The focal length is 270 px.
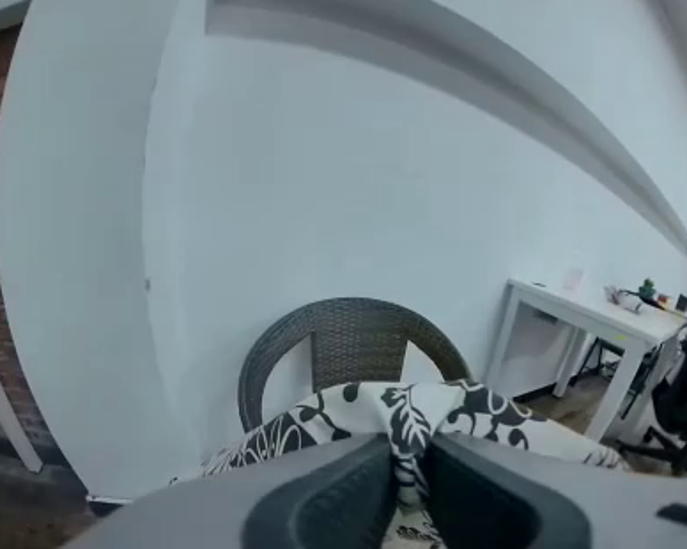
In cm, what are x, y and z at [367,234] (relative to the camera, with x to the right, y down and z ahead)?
(6.7, -11.6, 76.9)

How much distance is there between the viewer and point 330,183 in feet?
2.336

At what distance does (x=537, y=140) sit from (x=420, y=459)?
119.6cm

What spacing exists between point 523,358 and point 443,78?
1.267 meters

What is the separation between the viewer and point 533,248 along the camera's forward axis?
3.092ft

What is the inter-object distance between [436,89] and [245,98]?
21.24 inches

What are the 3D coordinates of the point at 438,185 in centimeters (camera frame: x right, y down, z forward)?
(28.5, -28.5, 78.0)

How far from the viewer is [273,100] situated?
24.72 inches

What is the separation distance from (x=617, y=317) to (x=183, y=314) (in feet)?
4.123

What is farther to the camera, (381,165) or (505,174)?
(505,174)

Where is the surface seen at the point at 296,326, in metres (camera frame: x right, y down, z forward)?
(-0.127, 0.137, 0.713)

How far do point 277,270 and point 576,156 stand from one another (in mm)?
1346

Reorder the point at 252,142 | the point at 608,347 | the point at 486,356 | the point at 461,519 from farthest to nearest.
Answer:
the point at 608,347 > the point at 486,356 > the point at 252,142 > the point at 461,519

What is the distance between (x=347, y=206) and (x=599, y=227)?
1405 millimetres

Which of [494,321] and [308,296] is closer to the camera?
[308,296]

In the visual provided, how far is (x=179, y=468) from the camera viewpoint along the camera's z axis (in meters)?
0.593

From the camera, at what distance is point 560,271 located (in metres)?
0.990

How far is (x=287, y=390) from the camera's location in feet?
2.585

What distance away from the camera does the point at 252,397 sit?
56.0cm

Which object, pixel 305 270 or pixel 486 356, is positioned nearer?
pixel 305 270

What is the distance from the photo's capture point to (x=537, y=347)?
110.9 centimetres

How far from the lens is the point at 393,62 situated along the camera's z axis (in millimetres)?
659

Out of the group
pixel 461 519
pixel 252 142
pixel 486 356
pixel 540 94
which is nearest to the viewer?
pixel 461 519
